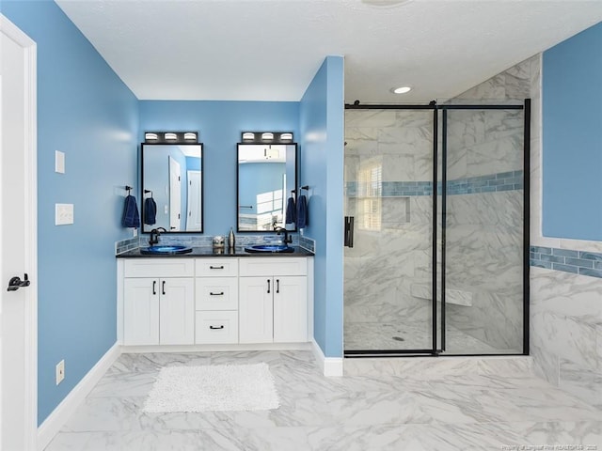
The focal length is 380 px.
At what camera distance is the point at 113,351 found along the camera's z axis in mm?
3158

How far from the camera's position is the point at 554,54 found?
107 inches

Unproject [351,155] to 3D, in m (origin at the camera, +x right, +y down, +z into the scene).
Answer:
(0.41, -0.57, 3.09)

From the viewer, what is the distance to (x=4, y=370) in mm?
1684

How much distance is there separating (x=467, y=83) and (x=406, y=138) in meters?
0.97

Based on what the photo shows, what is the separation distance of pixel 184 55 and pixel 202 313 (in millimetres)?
2124

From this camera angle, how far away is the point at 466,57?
9.63ft

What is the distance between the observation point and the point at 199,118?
400 centimetres

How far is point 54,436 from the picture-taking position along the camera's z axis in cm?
208

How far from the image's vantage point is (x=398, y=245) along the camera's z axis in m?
3.17

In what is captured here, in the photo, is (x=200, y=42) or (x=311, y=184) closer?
(x=200, y=42)

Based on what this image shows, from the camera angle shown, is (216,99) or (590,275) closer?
(590,275)

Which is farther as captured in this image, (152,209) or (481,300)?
(152,209)

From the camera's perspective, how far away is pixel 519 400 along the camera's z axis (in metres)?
2.53

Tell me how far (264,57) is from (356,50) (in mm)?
700

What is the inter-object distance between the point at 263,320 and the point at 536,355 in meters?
2.20

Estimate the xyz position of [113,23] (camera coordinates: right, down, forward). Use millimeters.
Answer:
(-1180, -1275, 2402)

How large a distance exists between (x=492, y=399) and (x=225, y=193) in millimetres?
2960

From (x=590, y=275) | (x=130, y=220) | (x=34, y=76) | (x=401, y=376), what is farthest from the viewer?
(x=130, y=220)

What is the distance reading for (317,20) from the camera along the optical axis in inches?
93.4

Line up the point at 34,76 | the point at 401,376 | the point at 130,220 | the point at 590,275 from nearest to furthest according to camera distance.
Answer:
the point at 34,76
the point at 590,275
the point at 401,376
the point at 130,220

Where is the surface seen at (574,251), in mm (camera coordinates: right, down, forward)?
(1823, 173, 2549)

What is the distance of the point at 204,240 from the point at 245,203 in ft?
1.88
